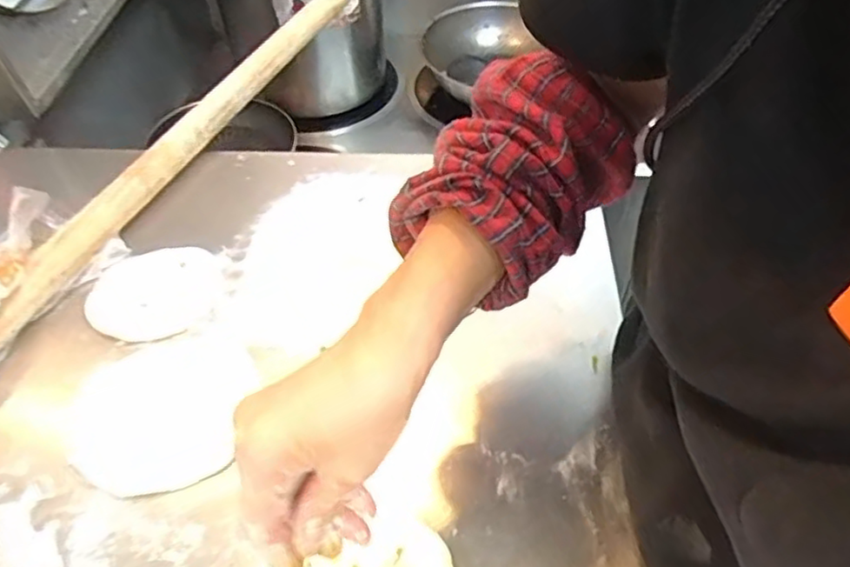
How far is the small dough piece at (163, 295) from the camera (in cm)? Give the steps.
Endpoints: (83, 314), (225, 280)
Actual span ≈ 11.9 cm
Apparent span = √((225 − 83)² + (314 − 280)²) = 146 px
Focal length ≈ 660 px
Depth = focal length × actual span / apparent span = 660 × 11.9 / 146 = 53.8 cm
